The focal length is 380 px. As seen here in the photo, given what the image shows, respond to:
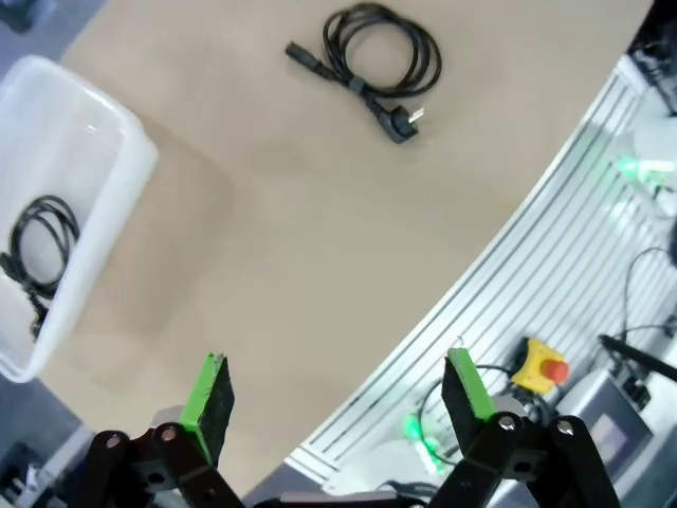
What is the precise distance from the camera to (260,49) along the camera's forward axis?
1.287 ft

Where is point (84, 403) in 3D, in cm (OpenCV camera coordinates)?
(-36.4, 20.6, 44.1)

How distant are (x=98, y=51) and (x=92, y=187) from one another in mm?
184

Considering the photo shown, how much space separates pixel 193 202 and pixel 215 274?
8.7 cm

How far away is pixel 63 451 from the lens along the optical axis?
1.08 metres

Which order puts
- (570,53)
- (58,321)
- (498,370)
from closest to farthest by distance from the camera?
(58,321) < (570,53) < (498,370)

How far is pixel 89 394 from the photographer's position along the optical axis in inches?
17.29

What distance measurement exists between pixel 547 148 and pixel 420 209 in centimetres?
19.5

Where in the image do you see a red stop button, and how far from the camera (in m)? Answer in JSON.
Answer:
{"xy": [540, 370], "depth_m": 0.567}

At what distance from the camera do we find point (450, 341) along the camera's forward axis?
0.61m

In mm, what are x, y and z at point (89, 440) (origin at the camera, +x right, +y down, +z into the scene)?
(-1045, 758, 1252)

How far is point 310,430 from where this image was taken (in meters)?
0.47

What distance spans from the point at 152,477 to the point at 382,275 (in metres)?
0.37

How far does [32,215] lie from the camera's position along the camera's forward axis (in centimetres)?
36.9

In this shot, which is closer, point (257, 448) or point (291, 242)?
point (291, 242)

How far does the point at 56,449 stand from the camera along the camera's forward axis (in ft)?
4.50

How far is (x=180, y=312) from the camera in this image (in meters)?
0.43
